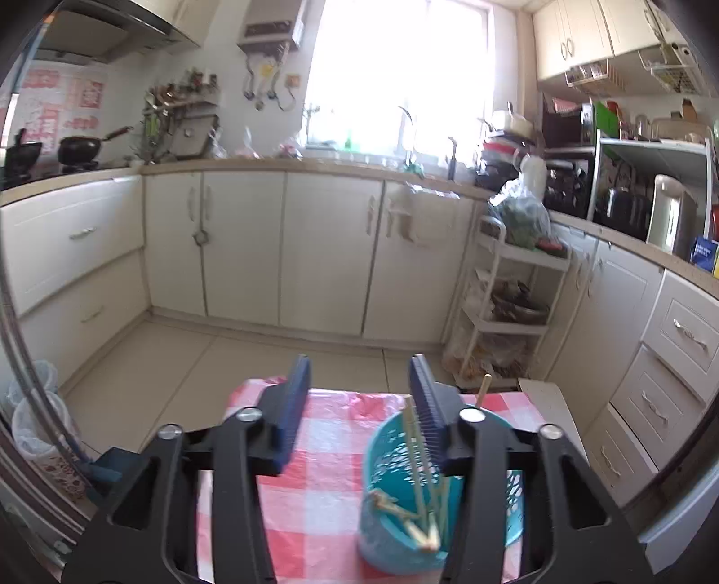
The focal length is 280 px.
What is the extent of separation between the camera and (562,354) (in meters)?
0.832

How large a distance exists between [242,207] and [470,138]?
1339 millimetres

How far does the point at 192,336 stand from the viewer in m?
1.116

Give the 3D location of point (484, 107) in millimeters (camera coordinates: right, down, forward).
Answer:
(791, -1145, 1306)

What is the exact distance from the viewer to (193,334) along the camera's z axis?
1131mm

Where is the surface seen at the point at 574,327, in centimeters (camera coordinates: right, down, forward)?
(80.1, 13.2, 78.4)

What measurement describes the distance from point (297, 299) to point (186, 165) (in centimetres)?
75.9

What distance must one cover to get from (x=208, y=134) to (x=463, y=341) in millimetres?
1640

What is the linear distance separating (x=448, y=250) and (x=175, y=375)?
118.9 cm

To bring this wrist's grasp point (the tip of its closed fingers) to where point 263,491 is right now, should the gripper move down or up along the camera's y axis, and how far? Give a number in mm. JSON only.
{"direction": "down", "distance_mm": 183}

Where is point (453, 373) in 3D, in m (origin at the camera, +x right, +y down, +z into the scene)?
(0.389, 0.332, 1.045)

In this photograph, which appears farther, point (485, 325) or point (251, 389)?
point (485, 325)

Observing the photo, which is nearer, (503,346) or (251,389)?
(251,389)

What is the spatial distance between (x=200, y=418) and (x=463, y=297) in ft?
3.500

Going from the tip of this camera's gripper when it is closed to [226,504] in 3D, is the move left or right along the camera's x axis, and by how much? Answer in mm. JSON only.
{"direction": "left", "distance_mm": 28}

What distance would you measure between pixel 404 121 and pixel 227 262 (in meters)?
1.212

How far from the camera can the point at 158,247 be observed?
3.357 feet

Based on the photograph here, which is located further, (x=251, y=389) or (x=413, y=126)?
(x=413, y=126)

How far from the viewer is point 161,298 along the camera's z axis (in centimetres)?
113.5

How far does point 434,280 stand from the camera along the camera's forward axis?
3.599ft

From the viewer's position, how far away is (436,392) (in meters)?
0.090

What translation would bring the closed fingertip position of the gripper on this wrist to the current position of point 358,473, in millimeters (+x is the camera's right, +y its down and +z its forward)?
(2, 181, 148)

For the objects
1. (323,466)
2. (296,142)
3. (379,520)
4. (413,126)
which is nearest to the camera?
(379,520)

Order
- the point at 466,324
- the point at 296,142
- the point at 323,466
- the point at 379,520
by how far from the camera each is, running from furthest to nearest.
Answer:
the point at 296,142, the point at 466,324, the point at 323,466, the point at 379,520

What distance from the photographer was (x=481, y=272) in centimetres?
94.6

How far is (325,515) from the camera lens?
21.9 centimetres

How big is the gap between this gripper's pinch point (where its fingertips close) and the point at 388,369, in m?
1.064
